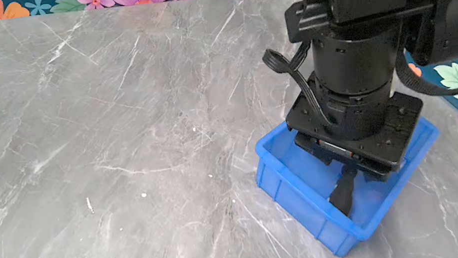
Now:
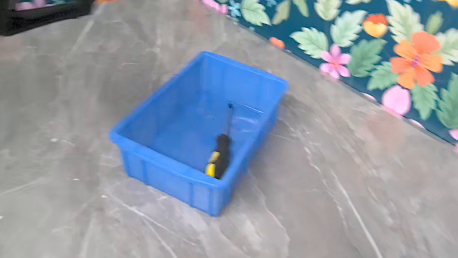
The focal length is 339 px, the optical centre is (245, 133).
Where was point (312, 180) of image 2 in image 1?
[447, 246]
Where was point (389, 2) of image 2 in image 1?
out of view
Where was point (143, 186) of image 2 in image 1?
[271, 201]
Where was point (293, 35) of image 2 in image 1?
[437, 67]
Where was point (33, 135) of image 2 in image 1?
[174, 119]
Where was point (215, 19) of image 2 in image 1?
hidden
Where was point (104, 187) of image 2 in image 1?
[234, 191]
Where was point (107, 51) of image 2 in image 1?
[244, 46]
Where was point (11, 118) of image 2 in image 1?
[157, 98]
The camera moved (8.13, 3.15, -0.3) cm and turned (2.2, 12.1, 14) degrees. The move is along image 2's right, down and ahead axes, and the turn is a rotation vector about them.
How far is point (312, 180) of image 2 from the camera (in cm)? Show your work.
Match in image 1: (447, 246)
Lens distortion: small, but non-square pixels can throw off triangulation
Depth by eye ≈ 41.4 cm
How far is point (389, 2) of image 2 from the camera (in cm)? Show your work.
Match in image 1: out of view, so can't triangulate
Depth by eye ≈ 50.3 cm
